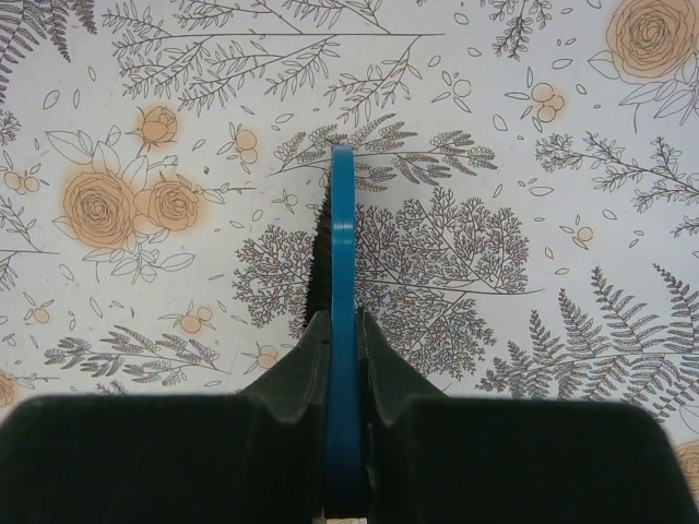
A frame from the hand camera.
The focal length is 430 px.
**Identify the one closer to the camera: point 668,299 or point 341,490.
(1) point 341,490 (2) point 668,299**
1

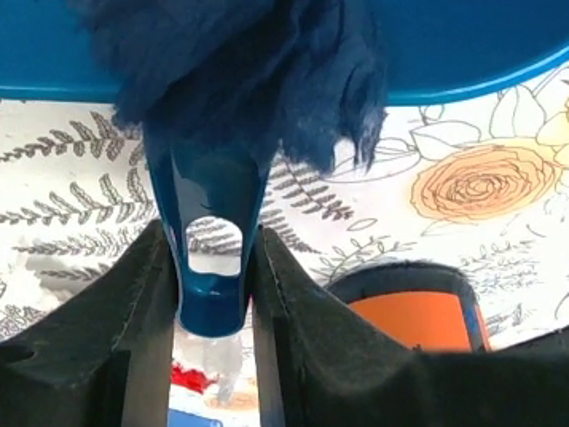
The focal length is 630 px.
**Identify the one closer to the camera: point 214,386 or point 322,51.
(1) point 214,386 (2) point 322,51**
2

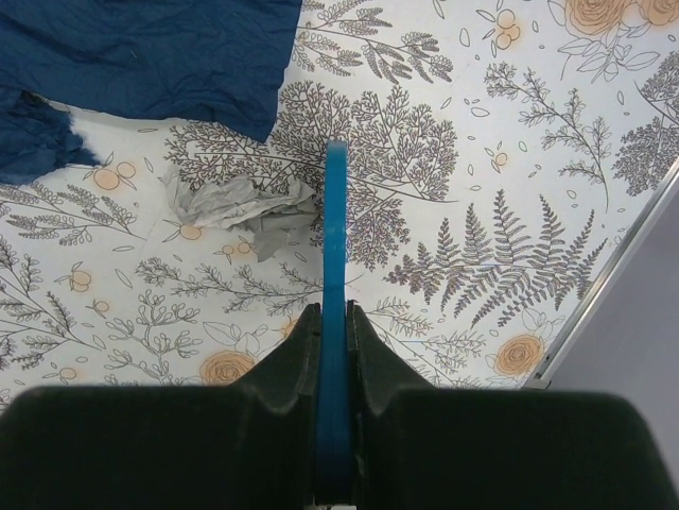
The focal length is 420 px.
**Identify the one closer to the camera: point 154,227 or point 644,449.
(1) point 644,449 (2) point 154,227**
1

